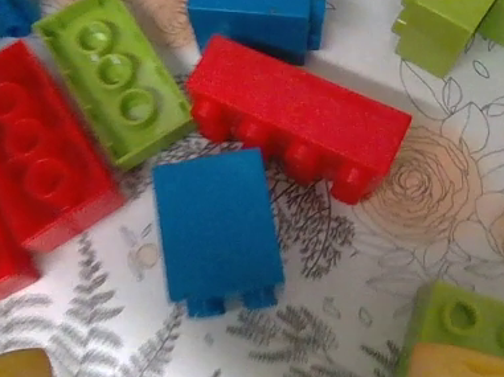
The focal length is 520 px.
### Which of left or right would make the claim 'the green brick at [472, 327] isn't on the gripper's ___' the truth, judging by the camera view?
left

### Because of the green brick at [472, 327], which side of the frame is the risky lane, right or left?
right

